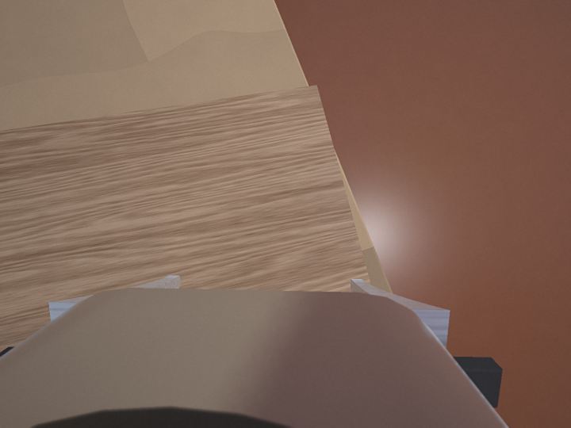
**Could you estimate how far the spot at (269, 125) is from the camera? Spell it out.**
twenty-three centimetres

**The spot at (520, 201): more than 40 centimetres from the lens or not? Answer yes or no.**
yes

**What depth would a depth sensor at the camera report for the spot at (465, 156)? Spell it out.**
one hundred twelve centimetres

**nearer the camera? the spot at (178, 215) or the spot at (406, 9)**
the spot at (178, 215)

**Tell me how far into the scene the spot at (319, 255) sits, measured from the camera. Spell it out.**
twenty-one centimetres

**Looking at this photo, what's the depth of the spot at (500, 200)? Spell it out.**
one hundred ten centimetres

